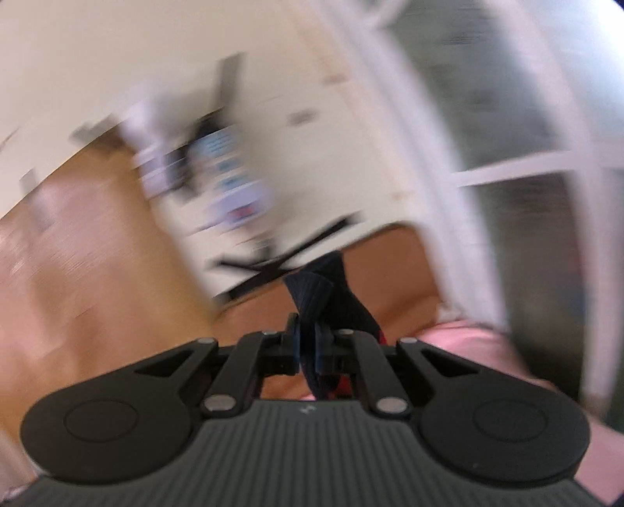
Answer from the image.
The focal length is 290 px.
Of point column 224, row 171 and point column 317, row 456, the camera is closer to point column 317, row 456.
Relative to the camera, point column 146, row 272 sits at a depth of 12.6in.
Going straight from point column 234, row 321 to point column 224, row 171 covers 7.2in.
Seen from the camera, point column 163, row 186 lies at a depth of 11.4in.
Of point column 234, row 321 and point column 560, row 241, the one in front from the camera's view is point column 560, row 241.
